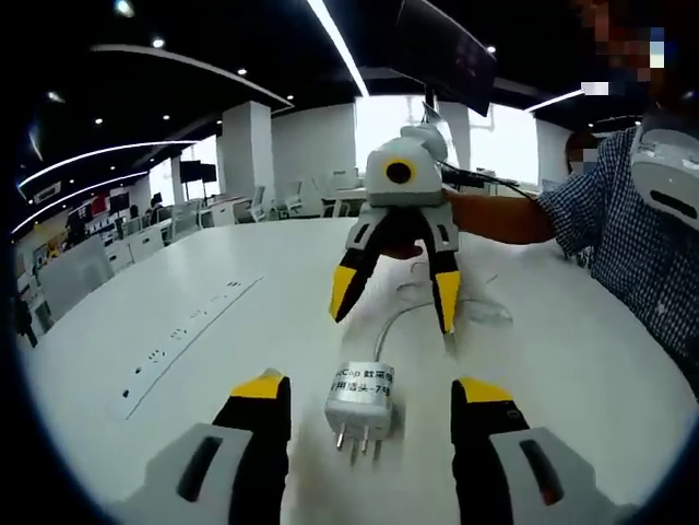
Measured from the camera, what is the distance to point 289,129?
4.28 metres

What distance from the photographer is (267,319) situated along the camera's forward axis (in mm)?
233

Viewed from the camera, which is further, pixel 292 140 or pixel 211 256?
pixel 292 140

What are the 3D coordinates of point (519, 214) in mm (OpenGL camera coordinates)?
(263, 91, -318)

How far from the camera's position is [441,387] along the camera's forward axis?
0.14 m

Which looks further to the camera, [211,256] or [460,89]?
[460,89]

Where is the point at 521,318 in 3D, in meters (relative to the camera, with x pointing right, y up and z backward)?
(0.170, -0.054, -0.202)

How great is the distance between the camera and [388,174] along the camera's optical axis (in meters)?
0.20

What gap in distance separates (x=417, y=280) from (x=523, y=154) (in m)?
5.30

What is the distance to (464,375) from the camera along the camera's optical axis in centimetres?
15.2

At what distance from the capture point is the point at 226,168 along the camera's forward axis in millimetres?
3512

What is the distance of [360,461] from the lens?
0.324 ft

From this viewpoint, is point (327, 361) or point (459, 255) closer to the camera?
point (327, 361)

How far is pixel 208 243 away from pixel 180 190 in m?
5.10

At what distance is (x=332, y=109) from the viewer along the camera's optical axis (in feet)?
13.19

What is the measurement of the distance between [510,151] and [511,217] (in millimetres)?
4994

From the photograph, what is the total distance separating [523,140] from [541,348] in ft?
17.82

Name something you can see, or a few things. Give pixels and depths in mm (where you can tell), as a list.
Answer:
- white table (218,329): 214 mm
- white cable (379,343)
- checked shirt (623,229)
- white charger adapter (360,398): 106 mm
